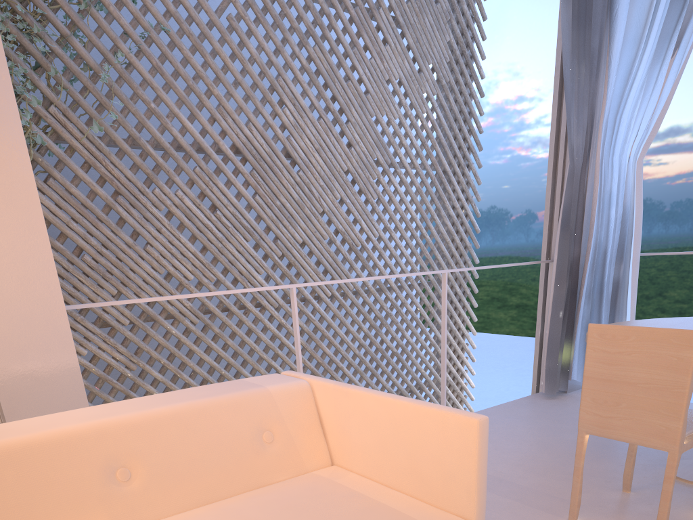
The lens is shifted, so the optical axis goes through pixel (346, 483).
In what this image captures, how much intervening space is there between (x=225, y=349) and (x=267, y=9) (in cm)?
168

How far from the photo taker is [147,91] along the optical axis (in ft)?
11.9

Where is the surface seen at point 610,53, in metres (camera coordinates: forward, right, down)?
(1.76, 0.83, -1.36)

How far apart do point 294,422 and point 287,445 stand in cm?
4

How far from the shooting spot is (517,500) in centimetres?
130

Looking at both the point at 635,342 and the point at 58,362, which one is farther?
the point at 58,362

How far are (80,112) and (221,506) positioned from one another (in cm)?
377

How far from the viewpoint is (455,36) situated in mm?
3824

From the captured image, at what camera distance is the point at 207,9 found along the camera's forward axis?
259cm

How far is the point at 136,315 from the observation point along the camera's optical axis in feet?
13.0

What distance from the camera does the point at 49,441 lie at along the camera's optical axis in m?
0.76

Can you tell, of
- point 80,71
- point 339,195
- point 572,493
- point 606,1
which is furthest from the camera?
point 339,195

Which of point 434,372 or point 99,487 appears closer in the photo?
point 99,487

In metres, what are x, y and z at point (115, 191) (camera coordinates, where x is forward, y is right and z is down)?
(2.57, -1.06, -1.35)

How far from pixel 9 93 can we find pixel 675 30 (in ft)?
5.83

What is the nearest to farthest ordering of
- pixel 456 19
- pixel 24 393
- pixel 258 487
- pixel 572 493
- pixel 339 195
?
pixel 258 487 < pixel 24 393 < pixel 572 493 < pixel 339 195 < pixel 456 19

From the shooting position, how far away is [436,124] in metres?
3.77

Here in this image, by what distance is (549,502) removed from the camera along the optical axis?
128 centimetres

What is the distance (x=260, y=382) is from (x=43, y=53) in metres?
2.31

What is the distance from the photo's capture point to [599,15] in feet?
5.51

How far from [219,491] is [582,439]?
72 centimetres

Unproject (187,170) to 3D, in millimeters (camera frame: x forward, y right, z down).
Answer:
(2705, -771, -1523)

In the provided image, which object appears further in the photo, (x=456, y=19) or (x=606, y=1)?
(x=456, y=19)
